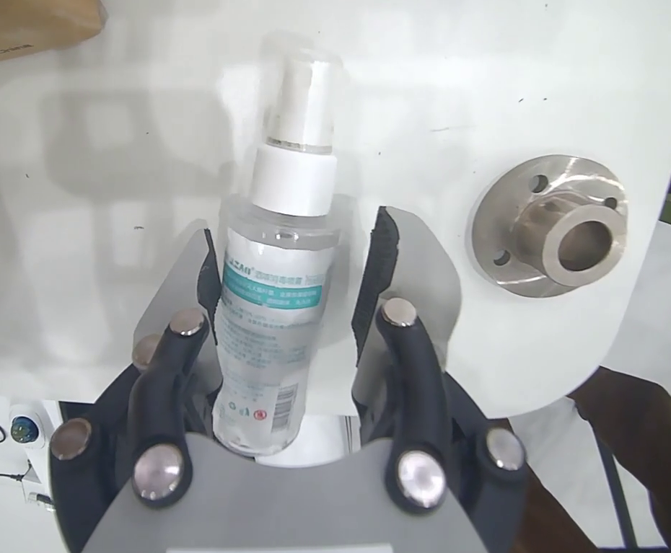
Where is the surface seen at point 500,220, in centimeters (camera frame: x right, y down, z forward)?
(6.1, -2.1, 13.3)

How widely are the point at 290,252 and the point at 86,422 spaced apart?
63 millimetres

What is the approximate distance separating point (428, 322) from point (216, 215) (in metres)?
0.089

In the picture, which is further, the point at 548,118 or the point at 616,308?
the point at 616,308

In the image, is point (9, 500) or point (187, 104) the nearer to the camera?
point (187, 104)

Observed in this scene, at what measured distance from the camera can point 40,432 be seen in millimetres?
498

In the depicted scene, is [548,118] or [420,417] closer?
[420,417]

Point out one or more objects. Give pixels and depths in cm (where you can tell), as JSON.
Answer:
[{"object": "clear spray bottle", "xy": [275, 275]}, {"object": "metal flange", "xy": [553, 228], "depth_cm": 11.7}]

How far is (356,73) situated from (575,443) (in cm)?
138.4

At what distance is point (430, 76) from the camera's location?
0.115 m

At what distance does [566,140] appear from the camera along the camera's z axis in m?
0.127

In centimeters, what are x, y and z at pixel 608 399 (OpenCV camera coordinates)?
(49.9, 22.5, 67.7)

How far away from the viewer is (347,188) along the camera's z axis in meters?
0.131

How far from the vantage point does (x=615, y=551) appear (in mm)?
680

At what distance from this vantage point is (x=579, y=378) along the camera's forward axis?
0.578 ft

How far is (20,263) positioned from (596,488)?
1659 mm

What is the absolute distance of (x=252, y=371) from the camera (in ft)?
0.388

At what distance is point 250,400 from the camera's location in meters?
0.123
